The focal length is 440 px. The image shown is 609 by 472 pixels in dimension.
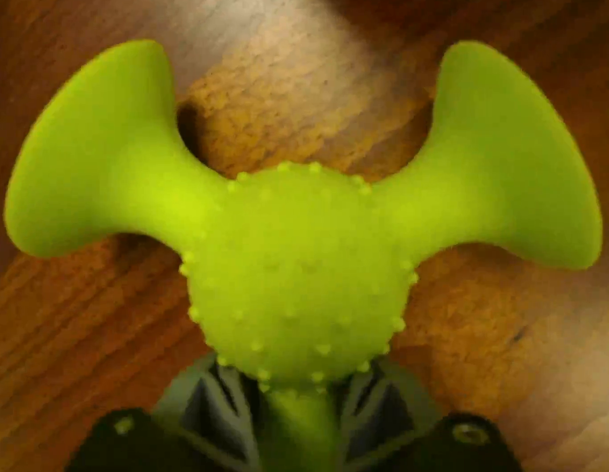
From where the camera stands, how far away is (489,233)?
92 mm

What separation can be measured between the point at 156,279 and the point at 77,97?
0.185 ft

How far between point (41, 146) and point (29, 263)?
60 millimetres

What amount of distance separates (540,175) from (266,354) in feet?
0.200

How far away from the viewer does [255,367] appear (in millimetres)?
88

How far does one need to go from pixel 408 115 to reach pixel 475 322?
5.8 cm

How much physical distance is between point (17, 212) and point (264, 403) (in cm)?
6.6

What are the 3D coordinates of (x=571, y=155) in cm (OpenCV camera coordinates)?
(4.2, -1.3, 6.5)

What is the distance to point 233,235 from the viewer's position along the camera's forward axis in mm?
88

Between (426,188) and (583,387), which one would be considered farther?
(583,387)

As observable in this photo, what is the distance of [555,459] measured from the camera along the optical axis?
12.2 cm

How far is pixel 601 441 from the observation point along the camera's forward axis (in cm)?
12.1

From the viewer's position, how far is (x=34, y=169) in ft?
0.250

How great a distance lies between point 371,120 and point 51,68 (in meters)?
0.089

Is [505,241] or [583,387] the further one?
[583,387]

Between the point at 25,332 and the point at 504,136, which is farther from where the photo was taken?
the point at 25,332

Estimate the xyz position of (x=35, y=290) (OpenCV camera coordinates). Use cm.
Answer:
(-7.9, 1.6, 12.1)

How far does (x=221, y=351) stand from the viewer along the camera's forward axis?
0.298 feet

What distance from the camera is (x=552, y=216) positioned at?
7.7 centimetres

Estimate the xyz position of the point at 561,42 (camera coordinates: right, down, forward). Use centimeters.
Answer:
(6.7, -5.0, 10.5)

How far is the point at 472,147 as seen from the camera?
0.277 ft
